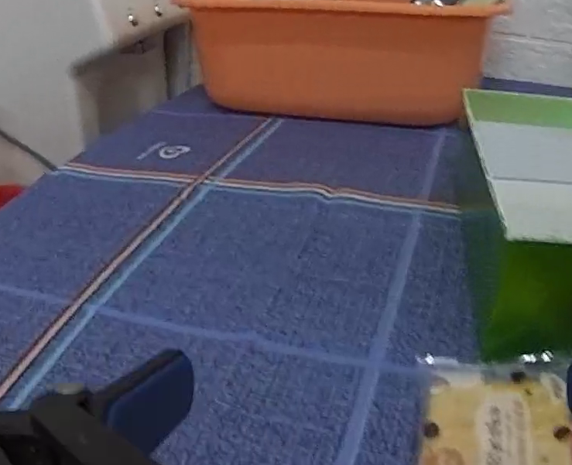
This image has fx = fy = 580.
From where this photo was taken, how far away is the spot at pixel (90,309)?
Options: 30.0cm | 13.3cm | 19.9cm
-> 30.0cm
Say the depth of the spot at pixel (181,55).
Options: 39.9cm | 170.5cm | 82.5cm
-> 82.5cm
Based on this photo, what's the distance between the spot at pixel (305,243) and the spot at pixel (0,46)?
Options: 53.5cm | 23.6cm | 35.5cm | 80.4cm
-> 53.5cm
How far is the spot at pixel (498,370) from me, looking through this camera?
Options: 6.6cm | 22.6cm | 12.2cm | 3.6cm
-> 22.6cm
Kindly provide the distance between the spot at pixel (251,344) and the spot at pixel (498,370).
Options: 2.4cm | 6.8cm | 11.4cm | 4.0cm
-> 11.4cm
